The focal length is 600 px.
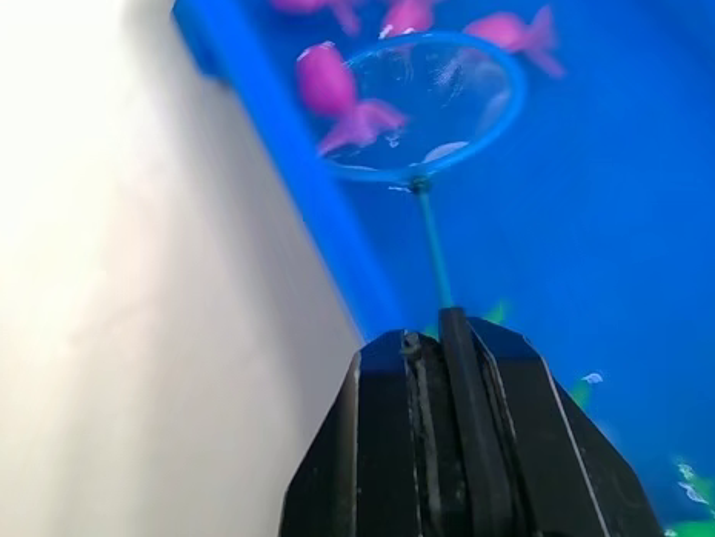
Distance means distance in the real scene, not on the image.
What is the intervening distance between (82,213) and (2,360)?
57 mm

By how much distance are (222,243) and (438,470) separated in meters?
0.165

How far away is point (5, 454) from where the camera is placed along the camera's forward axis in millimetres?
188

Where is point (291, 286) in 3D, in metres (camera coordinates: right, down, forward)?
(-0.022, 0.006, 0.206)

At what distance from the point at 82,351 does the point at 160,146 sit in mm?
81

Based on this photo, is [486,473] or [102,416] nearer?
[486,473]

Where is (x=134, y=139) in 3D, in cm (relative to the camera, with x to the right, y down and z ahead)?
(-8.4, -4.9, 23.6)

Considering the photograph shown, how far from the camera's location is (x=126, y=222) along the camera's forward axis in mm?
221

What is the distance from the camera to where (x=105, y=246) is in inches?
8.55

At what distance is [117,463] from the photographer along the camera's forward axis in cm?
18.6

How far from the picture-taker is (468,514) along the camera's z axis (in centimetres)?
5.9

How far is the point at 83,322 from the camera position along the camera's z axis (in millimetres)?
206

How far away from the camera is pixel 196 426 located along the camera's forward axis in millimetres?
189

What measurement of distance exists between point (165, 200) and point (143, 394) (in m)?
0.071

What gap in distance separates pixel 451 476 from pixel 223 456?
0.138 metres

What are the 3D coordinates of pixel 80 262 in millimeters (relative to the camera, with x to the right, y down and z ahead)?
(-95, -2, 215)

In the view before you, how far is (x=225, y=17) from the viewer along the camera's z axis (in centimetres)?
15.6

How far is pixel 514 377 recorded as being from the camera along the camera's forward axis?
69 millimetres

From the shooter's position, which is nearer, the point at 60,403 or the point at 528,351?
the point at 528,351
